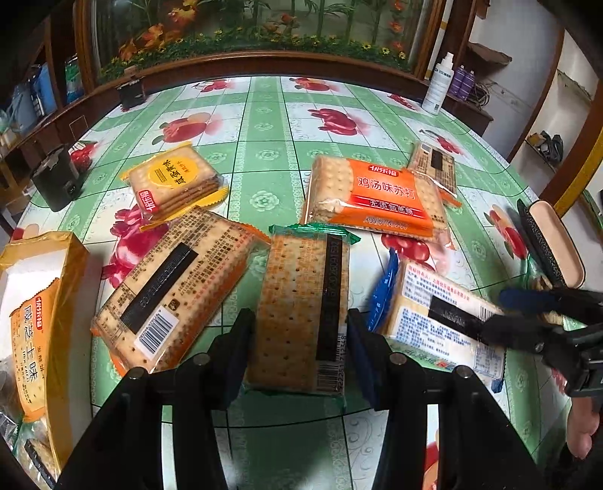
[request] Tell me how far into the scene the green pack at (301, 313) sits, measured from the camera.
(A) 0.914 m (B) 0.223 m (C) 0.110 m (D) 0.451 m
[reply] C
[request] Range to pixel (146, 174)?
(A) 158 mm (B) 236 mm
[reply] A
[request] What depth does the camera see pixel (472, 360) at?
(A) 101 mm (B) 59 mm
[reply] A
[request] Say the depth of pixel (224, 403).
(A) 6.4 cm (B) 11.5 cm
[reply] A
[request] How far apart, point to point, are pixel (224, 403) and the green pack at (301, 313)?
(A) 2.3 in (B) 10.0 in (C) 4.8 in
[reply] A
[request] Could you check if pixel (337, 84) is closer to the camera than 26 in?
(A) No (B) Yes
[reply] B
